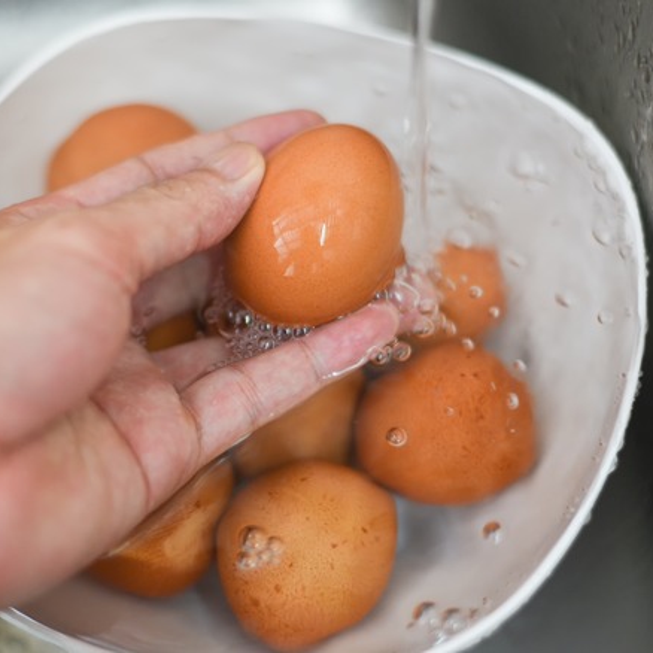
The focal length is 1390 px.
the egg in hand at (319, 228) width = 4 cm.
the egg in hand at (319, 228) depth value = 33 cm.
